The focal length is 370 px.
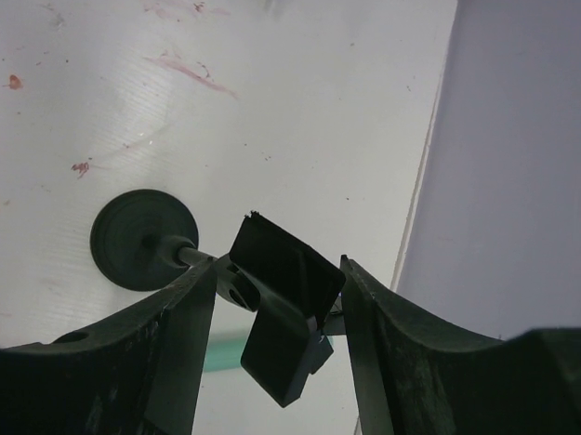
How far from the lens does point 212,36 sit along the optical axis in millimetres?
435

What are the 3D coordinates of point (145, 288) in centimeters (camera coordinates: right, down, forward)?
(-15.7, 7.7, 39.3)

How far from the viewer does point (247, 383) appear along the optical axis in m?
0.462

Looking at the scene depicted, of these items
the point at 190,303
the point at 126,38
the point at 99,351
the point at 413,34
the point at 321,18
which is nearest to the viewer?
the point at 99,351

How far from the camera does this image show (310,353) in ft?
0.429

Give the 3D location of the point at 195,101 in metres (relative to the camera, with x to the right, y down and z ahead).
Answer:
(-0.111, -0.135, 0.426)

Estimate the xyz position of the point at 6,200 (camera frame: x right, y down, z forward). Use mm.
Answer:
(-263, -16, 334)

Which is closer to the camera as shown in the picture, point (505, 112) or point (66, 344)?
point (66, 344)

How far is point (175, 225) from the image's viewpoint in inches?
16.12

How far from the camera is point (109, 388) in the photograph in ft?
0.205

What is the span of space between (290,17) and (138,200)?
1.038ft

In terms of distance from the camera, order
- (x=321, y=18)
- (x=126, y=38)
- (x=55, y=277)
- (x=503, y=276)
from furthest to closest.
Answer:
(x=321, y=18), (x=503, y=276), (x=126, y=38), (x=55, y=277)

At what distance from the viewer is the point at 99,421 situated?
6.3cm

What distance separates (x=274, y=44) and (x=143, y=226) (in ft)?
0.946

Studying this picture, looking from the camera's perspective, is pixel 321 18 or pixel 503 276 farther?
pixel 321 18

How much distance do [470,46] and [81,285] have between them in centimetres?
71.0

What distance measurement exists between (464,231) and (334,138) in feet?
0.789

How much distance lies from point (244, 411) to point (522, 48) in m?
0.666

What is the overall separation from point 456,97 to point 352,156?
0.248 m

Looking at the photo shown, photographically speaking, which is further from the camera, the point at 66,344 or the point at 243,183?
the point at 243,183

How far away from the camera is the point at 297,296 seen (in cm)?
11.9

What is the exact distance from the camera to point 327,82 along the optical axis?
1.723 ft

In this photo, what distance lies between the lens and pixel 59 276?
35.6 centimetres
